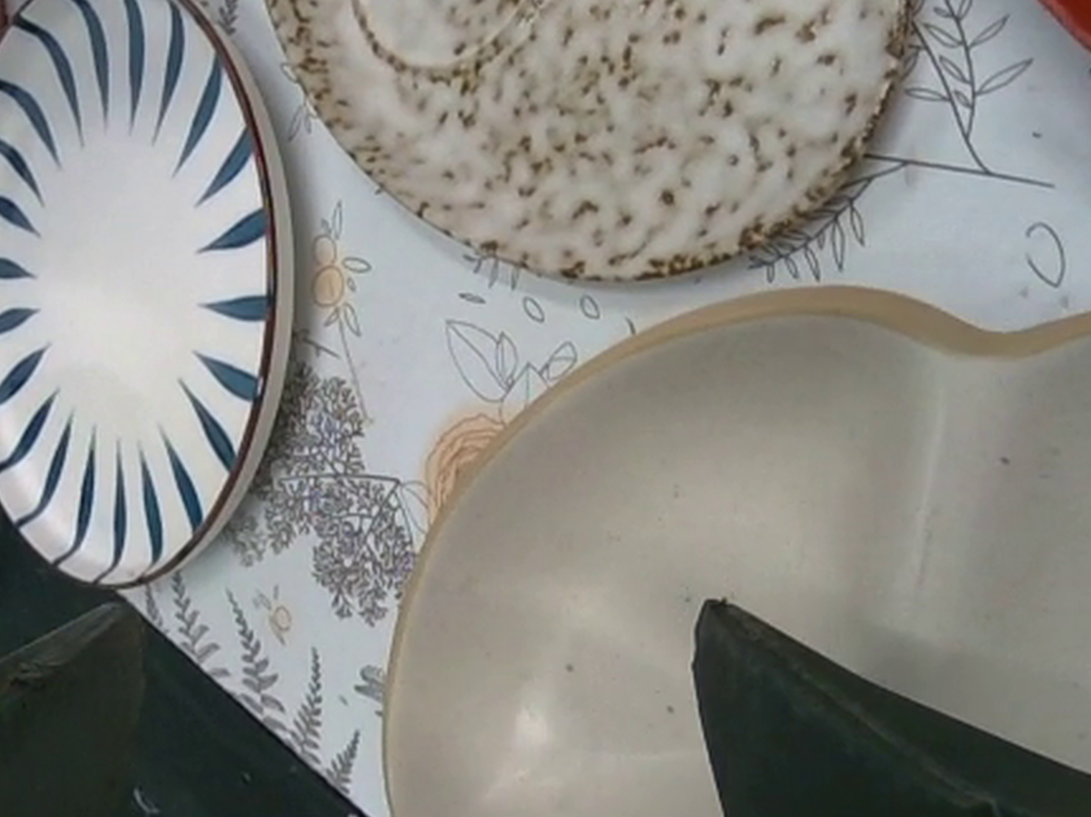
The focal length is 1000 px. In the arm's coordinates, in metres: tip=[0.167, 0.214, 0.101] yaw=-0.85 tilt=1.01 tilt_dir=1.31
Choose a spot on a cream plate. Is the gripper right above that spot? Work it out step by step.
Cream plate: pixel (985, 517)
Going straight down, the gripper lands at: (669, 569)
Error right in the picture: about 0.063 m
Error up in the picture: about 0.018 m
Picture right, in the arm's axes = (cos(yaw), sin(yaw)) = (cos(-0.85), sin(-0.85)) = (0.660, -0.751)
Picture up, in the arm's axes = (-sin(yaw), cos(yaw)) = (0.751, 0.660)
Move = error right * picture right + error up * picture up = 0.063 * (0.660, -0.751) + 0.018 * (0.751, 0.660) = (0.055, -0.035) m
New position = tip + move = (0.167, 0.214) + (0.055, -0.035) = (0.222, 0.179) m
Length of the move = sqrt(0.055^2 + (-0.035)^2) = 0.065 m
Lined up (within 0.02 m)? 0.065 >= 0.02, so no
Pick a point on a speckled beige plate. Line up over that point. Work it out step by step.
Speckled beige plate: pixel (608, 79)
Going straight down, the gripper lands at: (669, 569)
Error right in the picture: about -0.017 m
Error up in the picture: about 0.103 m
Picture right, in the arm's axes = (cos(yaw), sin(yaw)) = (cos(-0.85), sin(-0.85)) = (0.660, -0.751)
Picture up, in the arm's axes = (-sin(yaw), cos(yaw)) = (0.751, 0.660)
Move = error right * picture right + error up * picture up = -0.017 * (0.660, -0.751) + 0.103 * (0.751, 0.660) = (0.066, 0.081) m
New position = tip + move = (0.167, 0.214) + (0.066, 0.081) = (0.233, 0.295) m
Length of the move = sqrt(0.066^2 + 0.081^2) = 0.104 m
Lined up before moving (within 0.02 m)? 0.104 >= 0.02, so no
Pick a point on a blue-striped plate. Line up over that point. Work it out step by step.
Blue-striped plate: pixel (117, 269)
Going straight down, the gripper lands at: (669, 569)
Error right in the picture: about -0.207 m
Error up in the picture: about 0.081 m
Picture right, in the arm's axes = (cos(yaw), sin(yaw)) = (cos(-0.85), sin(-0.85)) = (0.660, -0.751)
Picture up, in the arm's axes = (-sin(yaw), cos(yaw)) = (0.751, 0.660)
Move = error right * picture right + error up * picture up = -0.207 * (0.660, -0.751) + 0.081 * (0.751, 0.660) = (-0.076, 0.209) m
New position = tip + move = (0.167, 0.214) + (-0.076, 0.209) = (0.091, 0.423) m
Length of the move = sqrt((-0.076)^2 + 0.209^2) = 0.222 m
Lined up before moving (within 0.02 m)? 0.222 >= 0.02, so no
